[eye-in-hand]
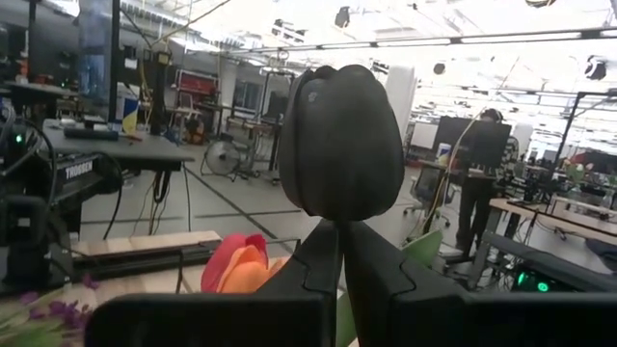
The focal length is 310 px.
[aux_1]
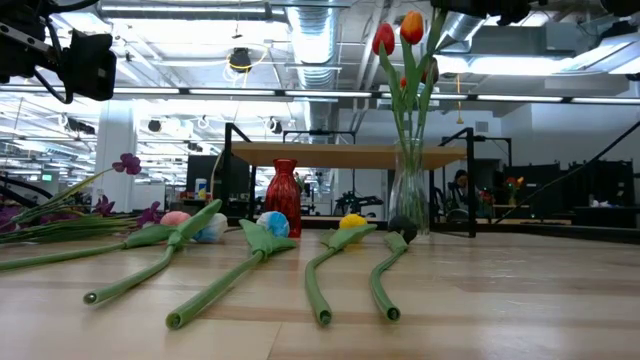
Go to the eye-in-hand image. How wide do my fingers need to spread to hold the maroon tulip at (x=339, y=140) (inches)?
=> 1.5
